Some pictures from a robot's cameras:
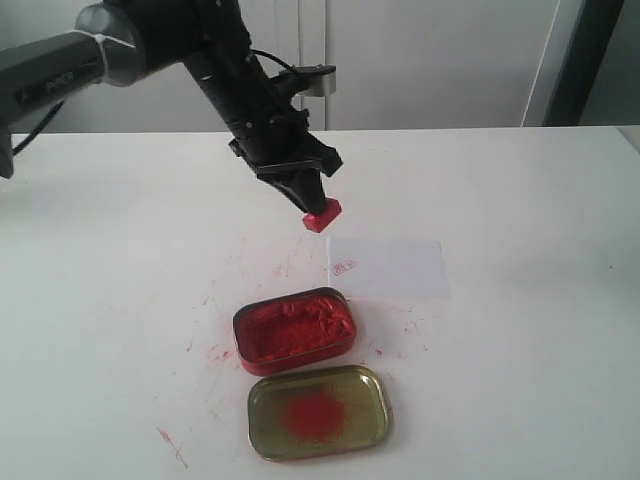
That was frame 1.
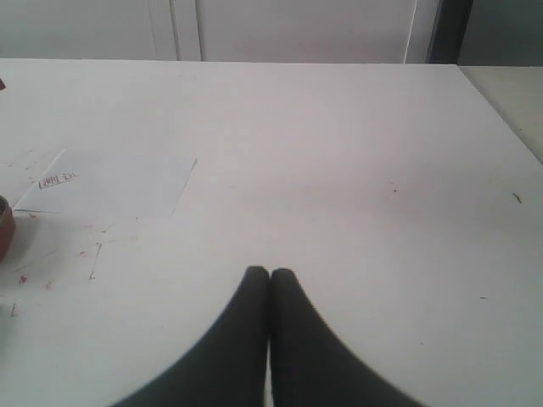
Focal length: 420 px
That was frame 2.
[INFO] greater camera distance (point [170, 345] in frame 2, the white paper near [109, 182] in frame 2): The white paper near [109, 182] in frame 2
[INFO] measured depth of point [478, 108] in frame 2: 0.56m
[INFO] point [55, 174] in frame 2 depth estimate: 0.47m
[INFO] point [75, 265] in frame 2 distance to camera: 0.36m
